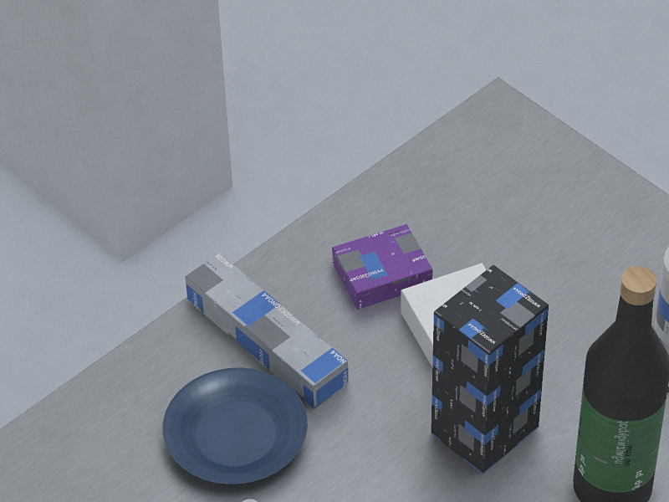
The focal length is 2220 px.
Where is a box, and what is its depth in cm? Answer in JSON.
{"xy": [380, 265], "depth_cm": 228.3}
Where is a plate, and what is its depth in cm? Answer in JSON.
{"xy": [235, 426], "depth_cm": 218.0}
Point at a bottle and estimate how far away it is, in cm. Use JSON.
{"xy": [623, 401], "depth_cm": 197.2}
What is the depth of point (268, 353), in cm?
220.7
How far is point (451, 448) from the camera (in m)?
2.160
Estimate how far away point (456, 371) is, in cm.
206.5
